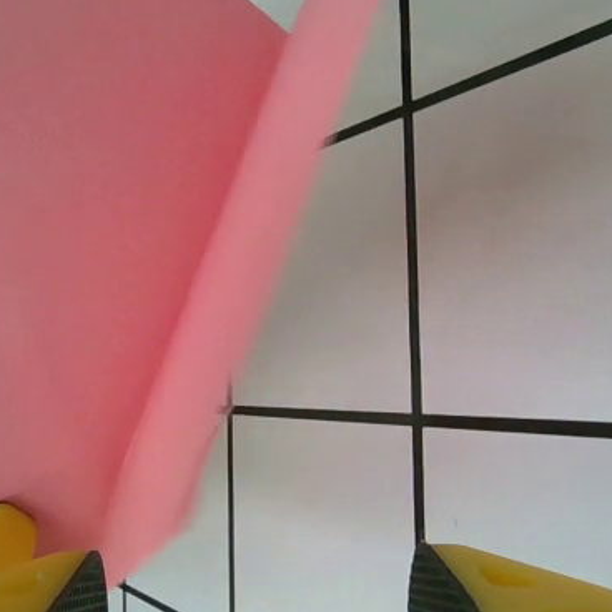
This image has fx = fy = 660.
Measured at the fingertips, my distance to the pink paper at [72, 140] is 10.4 centimeters.
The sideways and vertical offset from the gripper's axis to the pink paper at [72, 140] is 4.1 centimeters to the left and 4.7 centimeters up.
